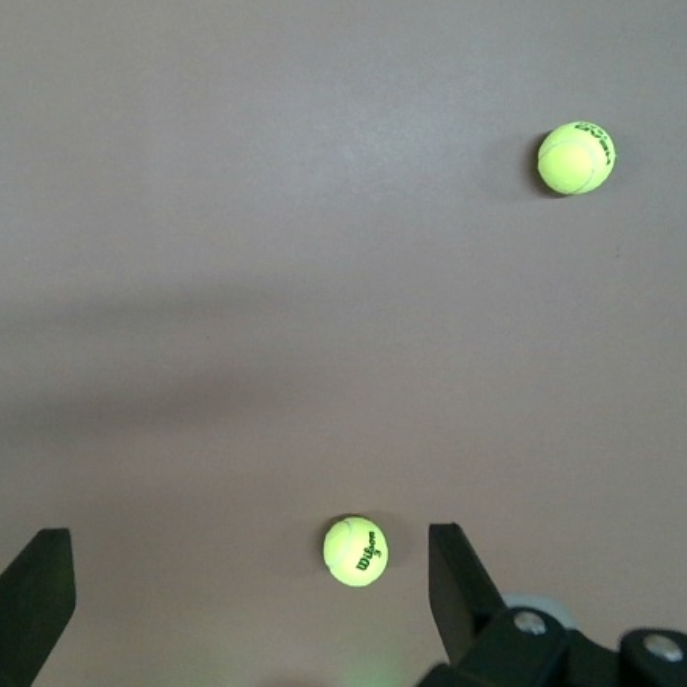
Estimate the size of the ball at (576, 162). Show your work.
Physical size ≈ 6.4 cm
Opposite edges: (576, 122), (576, 193)
Size in the image = 193 - 122 = 71 px
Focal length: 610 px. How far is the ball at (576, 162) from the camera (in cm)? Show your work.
Depth = focal length * physical size / size in the image = 610 * 6.4 / 71 = 55.0 cm
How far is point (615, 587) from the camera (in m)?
0.690
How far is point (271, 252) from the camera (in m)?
0.617
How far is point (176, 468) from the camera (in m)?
0.659
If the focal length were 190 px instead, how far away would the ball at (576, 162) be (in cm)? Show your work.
Depth = focal length * physical size / size in the image = 190 * 6.4 / 71 = 17.1 cm
